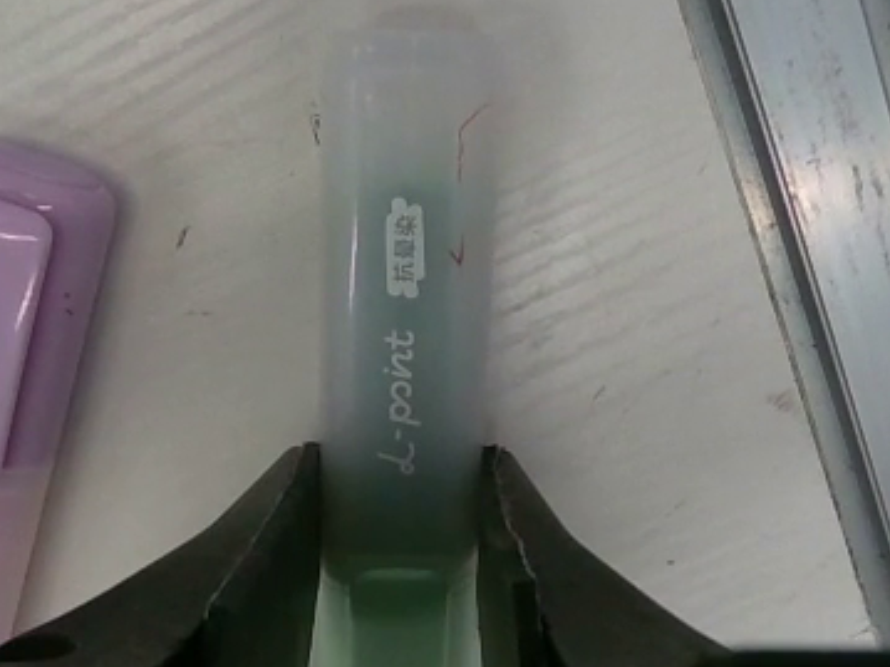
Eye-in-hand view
Q1. If this photo were flipped left-to-right, would the pink highlighter located at (x=13, y=221) be to the right or left of the green highlighter located at (x=405, y=90)?
A1. Right

Q2. Would you need to subtract from the pink highlighter located at (x=13, y=221)'s x-coordinate to reach the centre's x?
A2. No

